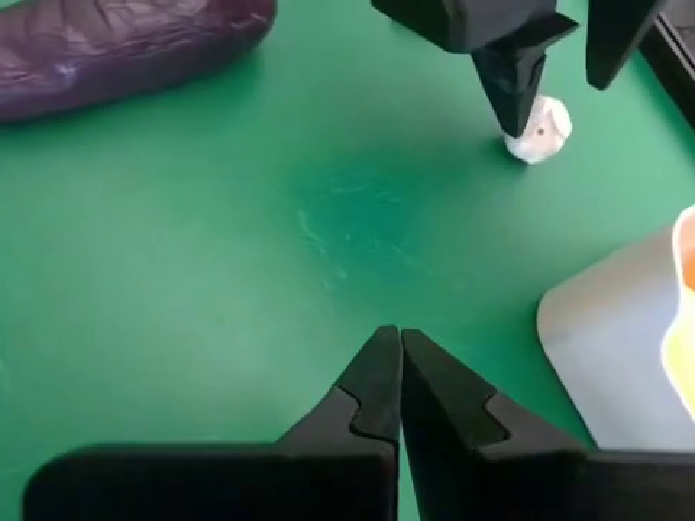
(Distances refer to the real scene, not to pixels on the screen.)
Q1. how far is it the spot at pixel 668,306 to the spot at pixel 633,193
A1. I'd say 15.6 cm.

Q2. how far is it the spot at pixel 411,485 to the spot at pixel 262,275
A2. I'd say 9.8 cm.

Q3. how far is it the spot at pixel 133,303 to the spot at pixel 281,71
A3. I'd say 13.0 cm.

